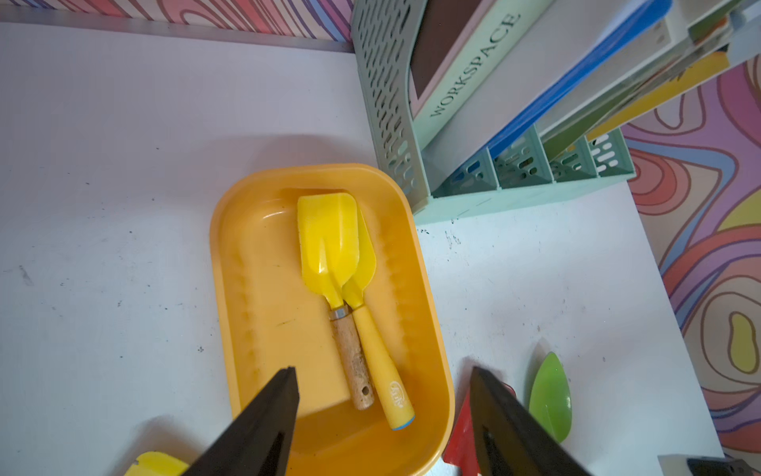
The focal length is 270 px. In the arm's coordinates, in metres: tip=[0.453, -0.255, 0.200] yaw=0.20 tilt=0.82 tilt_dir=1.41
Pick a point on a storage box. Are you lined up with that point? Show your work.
Storage box: pixel (271, 313)
Going straight down, the gripper lands at: (318, 342)
Error right in the picture ≈ -0.044 m
Error up in the picture ≈ 0.025 m
Picture right, in the arm's axes = (cos(yaw), sin(yaw)) = (cos(0.20), sin(0.20)) = (0.980, 0.199)
Picture up, in the arm's axes = (-sin(yaw), cos(yaw)) = (-0.199, 0.980)
Move = error right · picture right + error up · picture up = -0.044 · (0.980, 0.199) + 0.025 · (-0.199, 0.980) = (-0.048, 0.016) m
Goal = tip + move = (0.453, -0.255) + (-0.048, 0.016) = (0.405, -0.239) m
Length of the move = √((-0.048)² + 0.016²) = 0.051 m
Lined up (within 0.02 m)? 0.051 ≥ 0.02, so no
